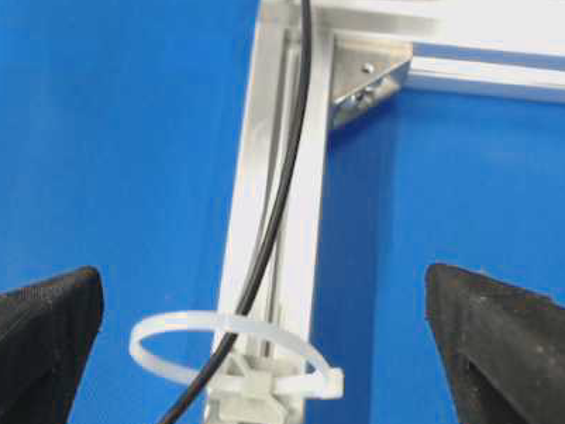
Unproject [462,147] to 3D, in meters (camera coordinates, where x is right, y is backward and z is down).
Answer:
(0.069, -0.351, -0.025)

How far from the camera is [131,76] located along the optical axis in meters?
0.360

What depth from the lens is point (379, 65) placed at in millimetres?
340

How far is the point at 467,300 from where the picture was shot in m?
0.131

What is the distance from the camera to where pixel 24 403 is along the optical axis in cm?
12.6

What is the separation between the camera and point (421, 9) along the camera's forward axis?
34.1cm

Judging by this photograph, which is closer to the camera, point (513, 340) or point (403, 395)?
point (513, 340)

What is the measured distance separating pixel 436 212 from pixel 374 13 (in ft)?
0.252

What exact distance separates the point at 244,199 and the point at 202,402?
0.066m

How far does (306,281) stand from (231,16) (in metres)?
0.144

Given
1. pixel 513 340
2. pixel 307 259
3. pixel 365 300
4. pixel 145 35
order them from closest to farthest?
1. pixel 513 340
2. pixel 307 259
3. pixel 365 300
4. pixel 145 35

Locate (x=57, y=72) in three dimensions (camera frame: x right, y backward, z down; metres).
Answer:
(-0.088, -0.359, -0.054)

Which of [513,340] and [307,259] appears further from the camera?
[307,259]

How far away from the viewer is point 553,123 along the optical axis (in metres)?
0.359

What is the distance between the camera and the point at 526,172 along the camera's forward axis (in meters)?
0.346

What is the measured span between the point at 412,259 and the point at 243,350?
8.2 cm

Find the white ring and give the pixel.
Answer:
(228, 352)

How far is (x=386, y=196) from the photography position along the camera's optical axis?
33.7 centimetres

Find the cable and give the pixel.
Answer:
(261, 264)
